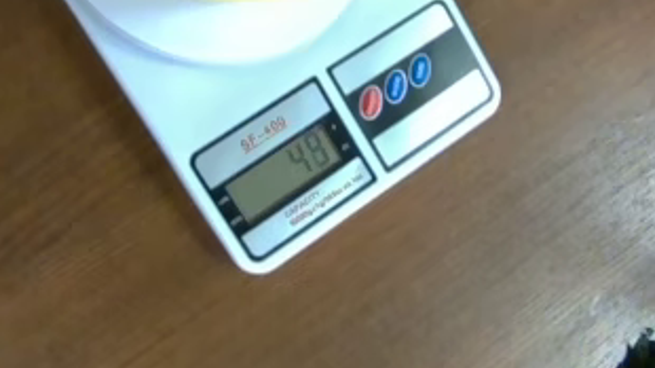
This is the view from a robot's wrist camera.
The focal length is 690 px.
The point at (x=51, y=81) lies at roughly 30.1 cm from the camera.
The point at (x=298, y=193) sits 30.8 cm from the camera.
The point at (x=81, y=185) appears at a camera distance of 30.3 cm.
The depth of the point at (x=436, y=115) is 32.6 cm.
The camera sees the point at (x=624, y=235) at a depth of 36.7 cm.
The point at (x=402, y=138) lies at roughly 32.2 cm from the camera.
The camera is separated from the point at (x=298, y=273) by 32.5 cm.
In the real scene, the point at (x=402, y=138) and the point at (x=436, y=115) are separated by 2.1 cm, point to point.
